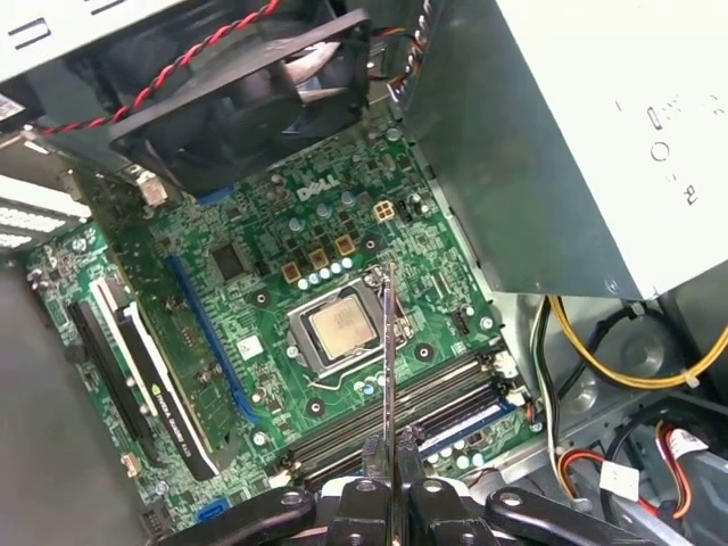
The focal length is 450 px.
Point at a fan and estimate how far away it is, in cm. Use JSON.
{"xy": [266, 97], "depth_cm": 16.6}
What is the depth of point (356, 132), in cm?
28.2
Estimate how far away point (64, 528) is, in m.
0.216
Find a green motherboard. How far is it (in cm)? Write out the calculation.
Pixel: (254, 283)
Opposite edges: (70, 359), (475, 281)
Size in the image = √((475 - 70)² + (359 - 281)²) = 412 px
Real size ≈ 25.0 cm
Depth = focal length × real size / size in the image = 450 × 25.0 / 412 = 27.3 cm
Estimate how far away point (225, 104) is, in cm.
16.5
